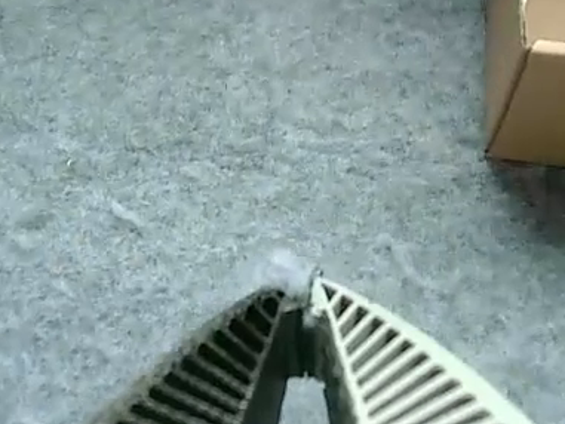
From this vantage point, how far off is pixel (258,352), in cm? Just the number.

11.4

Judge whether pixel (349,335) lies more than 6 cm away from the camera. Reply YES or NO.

YES

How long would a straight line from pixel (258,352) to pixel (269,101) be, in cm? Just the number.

12.2

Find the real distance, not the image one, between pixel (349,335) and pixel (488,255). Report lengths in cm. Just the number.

9.2

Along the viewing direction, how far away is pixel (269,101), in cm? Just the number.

22.0

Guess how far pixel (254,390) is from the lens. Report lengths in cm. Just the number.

10.2

